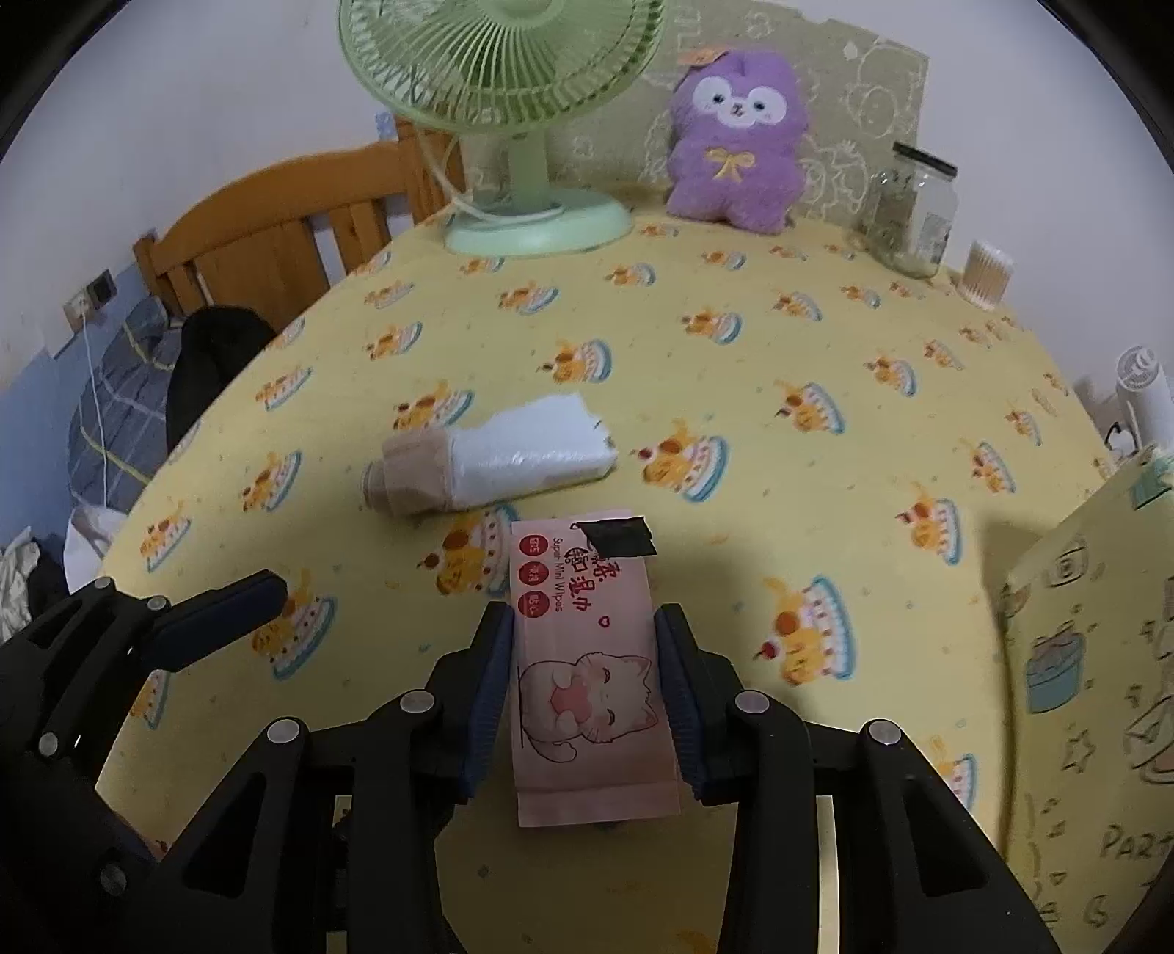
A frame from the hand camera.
Q: If you stood in front of the camera looking at it, would the beige rolled cloth at (404, 481) be on your right?
A: Yes.
Q: Which direction, as seen by the camera, would carry the purple plush toy at (738, 140) away from the white tissue packet at (529, 456) rather than toward it: right or left?
A: Right.
Q: Rotating the picture 90 degrees counterclockwise, which would sit farther left, the purple plush toy at (738, 140) or the white tissue packet at (529, 456)?
A: The purple plush toy.
Q: In a horizontally flipped, selfie-style version of this photo, is the wooden chair at (272, 235) on the right or left?
A: Right.
Q: If objects in the photo were listed from top to bottom, which of the wooden chair at (272, 235) or the pink wet wipes pack at (588, 676) would come earlier?
A: The wooden chair.
Q: In a nearest-first ordering of the wooden chair at (272, 235) and the pink wet wipes pack at (588, 676) by distance from the camera, would placing the pink wet wipes pack at (588, 676) first be wrong or correct?
A: Correct.
